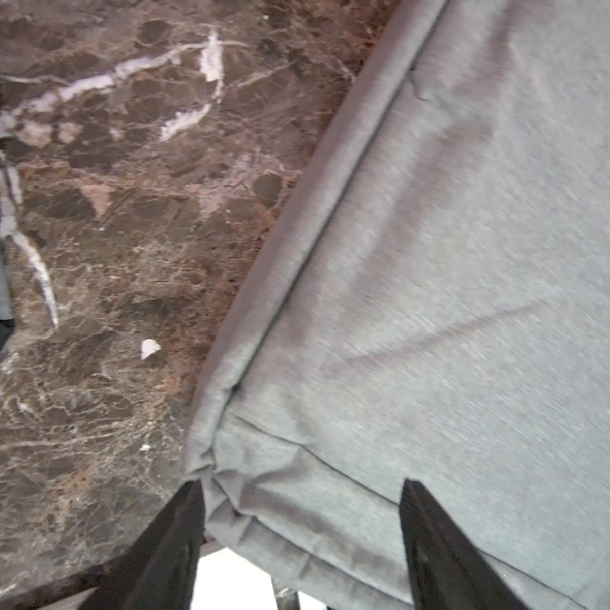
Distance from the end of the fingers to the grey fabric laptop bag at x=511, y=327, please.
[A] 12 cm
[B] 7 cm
[A]
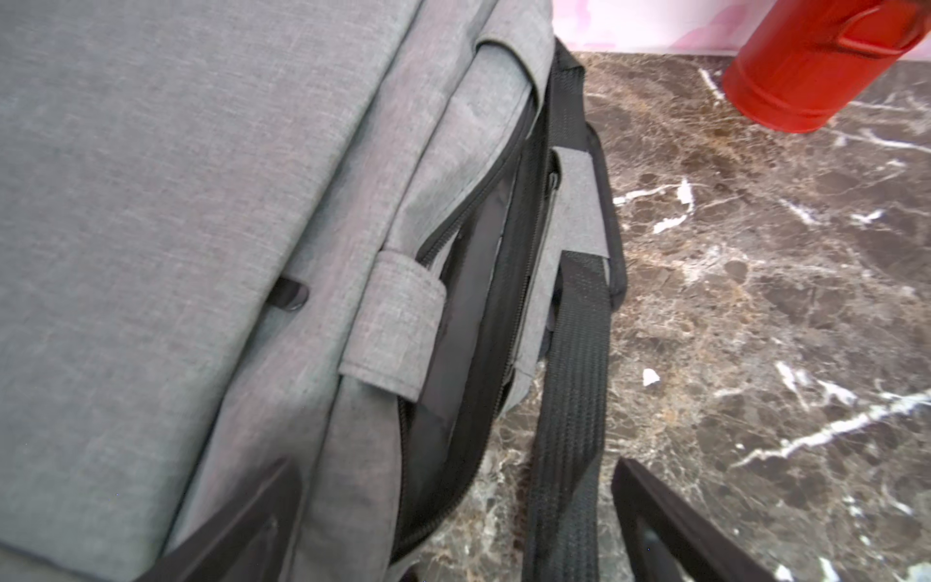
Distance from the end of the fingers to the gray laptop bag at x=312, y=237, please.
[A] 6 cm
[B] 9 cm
[B]
